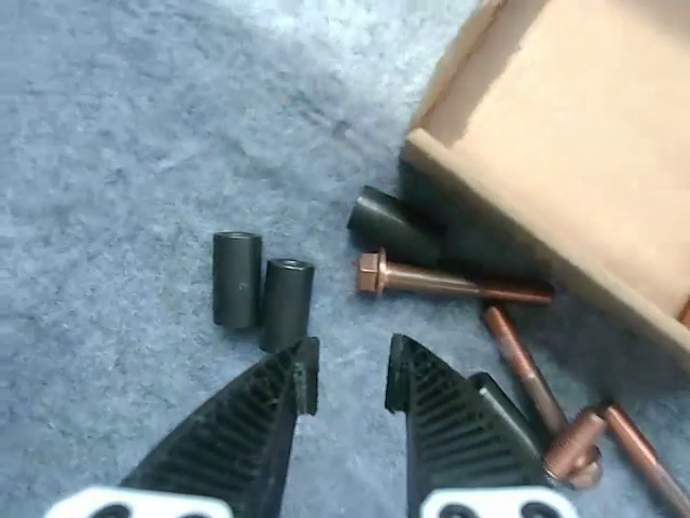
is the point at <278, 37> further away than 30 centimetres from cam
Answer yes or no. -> No.
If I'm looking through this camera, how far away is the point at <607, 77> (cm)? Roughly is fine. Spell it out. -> Eighteen centimetres.
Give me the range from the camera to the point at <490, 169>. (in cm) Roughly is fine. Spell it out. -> Eighteen centimetres.
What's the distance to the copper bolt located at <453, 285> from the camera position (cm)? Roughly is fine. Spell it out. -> Eighteen centimetres.
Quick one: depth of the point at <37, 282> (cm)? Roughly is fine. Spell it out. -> Twenty centimetres.
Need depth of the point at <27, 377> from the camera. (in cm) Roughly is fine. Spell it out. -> Twenty centimetres.
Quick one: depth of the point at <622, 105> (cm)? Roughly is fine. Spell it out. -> Eighteen centimetres.
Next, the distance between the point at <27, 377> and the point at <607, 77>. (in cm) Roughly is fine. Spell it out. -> Twenty-six centimetres.
